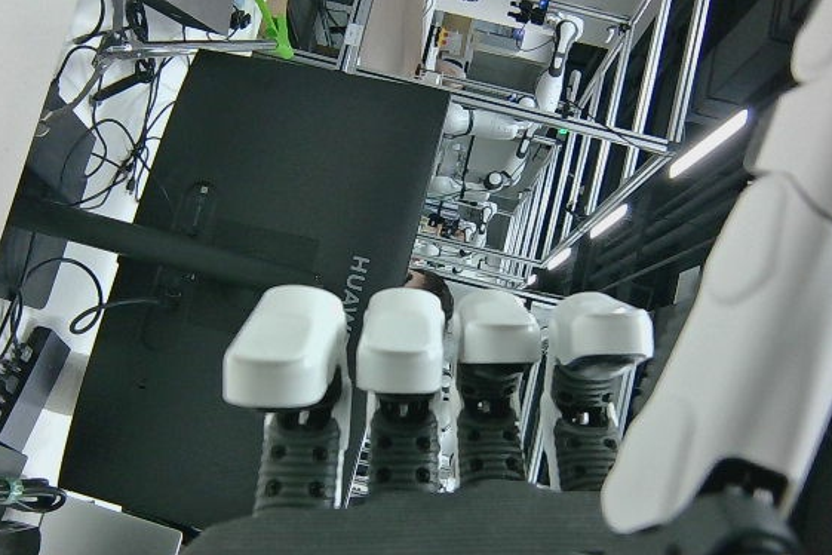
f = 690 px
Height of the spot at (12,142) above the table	0.0cm
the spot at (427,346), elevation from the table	35.8cm
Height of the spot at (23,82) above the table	0.0cm
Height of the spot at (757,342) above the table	39.9cm
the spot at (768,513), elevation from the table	40.3cm
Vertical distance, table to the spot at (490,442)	38.2cm
